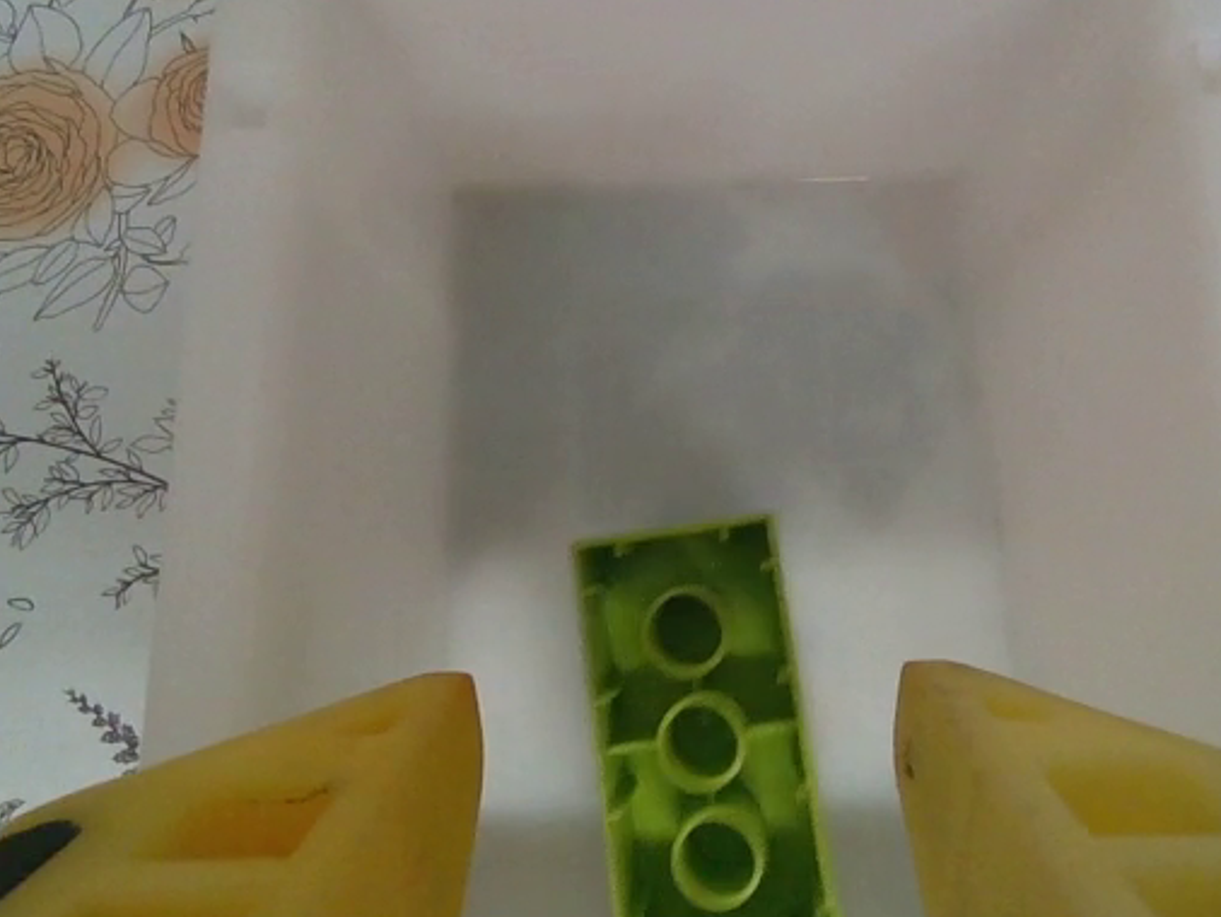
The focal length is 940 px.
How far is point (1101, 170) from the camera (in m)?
0.122
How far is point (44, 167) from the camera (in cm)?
19.1
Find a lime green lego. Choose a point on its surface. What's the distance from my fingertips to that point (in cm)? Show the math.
Where the fingertips would meet: at (689, 714), depth ≈ 9.4 cm
Lime green lego: at (720, 862), depth ≈ 13.7 cm
Ahead = object depth - fingertip depth = 13.7 - 9.4 = 4.3 cm
Right of the fingertips ≈ 0.5 cm
Down from the fingertips ≈ 3.8 cm
Total distance = √(ahead² + right² + down²) = √(4.3² + 0.5² + 3.8²) = 5.8 cm
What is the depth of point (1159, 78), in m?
0.109
